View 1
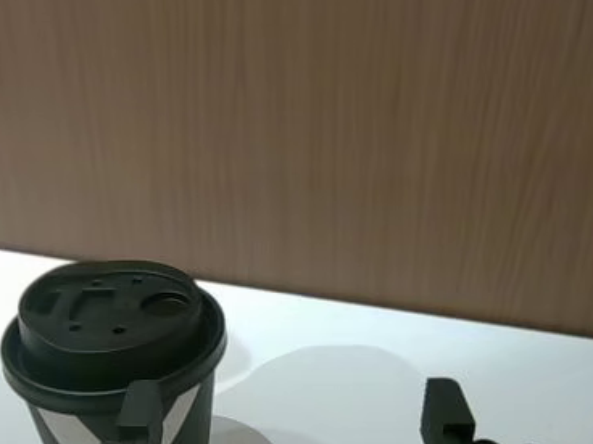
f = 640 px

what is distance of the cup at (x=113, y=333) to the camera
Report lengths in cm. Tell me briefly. 22.8 cm or so.
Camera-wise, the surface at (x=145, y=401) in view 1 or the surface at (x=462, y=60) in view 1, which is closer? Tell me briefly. That's the surface at (x=145, y=401) in view 1.
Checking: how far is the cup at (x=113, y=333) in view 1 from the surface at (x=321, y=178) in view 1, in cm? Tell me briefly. It's about 22.7 cm.
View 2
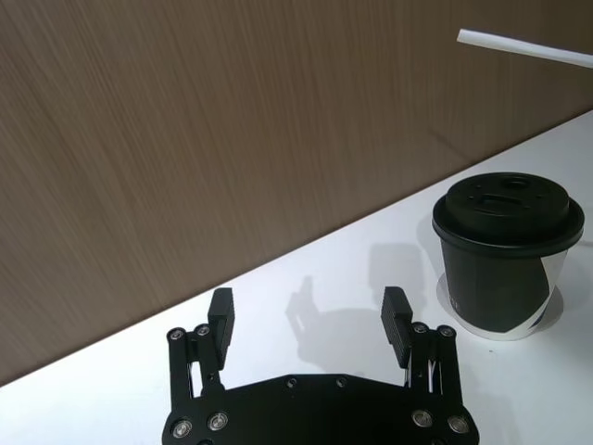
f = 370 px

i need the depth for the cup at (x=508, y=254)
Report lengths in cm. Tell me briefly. Its depth is about 21.6 cm.
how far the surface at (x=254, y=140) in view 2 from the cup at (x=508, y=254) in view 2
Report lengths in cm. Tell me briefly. 24.7 cm or so.
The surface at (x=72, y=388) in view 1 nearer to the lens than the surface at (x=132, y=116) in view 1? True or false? True.
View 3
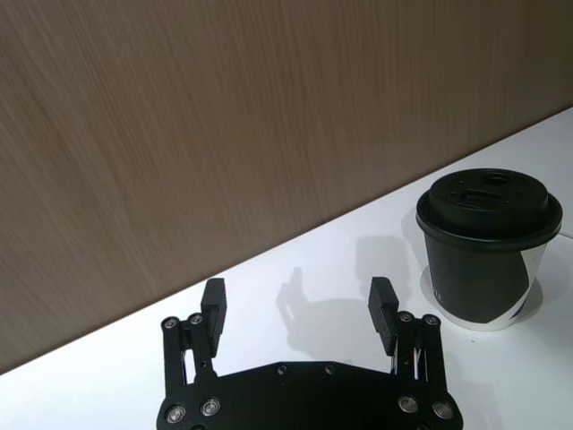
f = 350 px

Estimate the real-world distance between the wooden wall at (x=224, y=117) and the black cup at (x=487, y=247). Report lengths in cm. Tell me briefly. Roughly 25.6 cm in a straight line.
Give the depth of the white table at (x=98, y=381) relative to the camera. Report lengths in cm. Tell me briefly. Somewhere near 30.7 cm.
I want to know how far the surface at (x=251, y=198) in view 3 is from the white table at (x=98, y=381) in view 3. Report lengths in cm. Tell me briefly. Roughly 22.6 cm in a straight line.
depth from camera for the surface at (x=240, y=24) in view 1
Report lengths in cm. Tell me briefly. Close to 40.0 cm.
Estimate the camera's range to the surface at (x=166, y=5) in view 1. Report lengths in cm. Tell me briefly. Around 40.7 cm.
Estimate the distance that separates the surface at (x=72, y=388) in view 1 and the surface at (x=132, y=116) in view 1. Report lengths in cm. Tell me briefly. The distance is about 26.7 cm.
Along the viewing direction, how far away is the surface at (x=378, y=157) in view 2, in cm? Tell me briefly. About 44.6 cm.
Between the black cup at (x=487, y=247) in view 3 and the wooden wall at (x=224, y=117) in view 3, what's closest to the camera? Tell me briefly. The black cup is closer.
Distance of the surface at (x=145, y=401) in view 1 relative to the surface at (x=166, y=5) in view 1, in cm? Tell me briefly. Just about 31.2 cm.
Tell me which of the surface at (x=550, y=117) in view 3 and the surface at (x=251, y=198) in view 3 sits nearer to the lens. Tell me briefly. Should be the surface at (x=251, y=198) in view 3.
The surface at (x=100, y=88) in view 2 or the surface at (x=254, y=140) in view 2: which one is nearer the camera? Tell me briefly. The surface at (x=100, y=88) in view 2 is closer to the camera.
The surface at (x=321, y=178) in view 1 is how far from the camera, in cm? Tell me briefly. The surface at (x=321, y=178) in view 1 sits about 42.7 cm away.
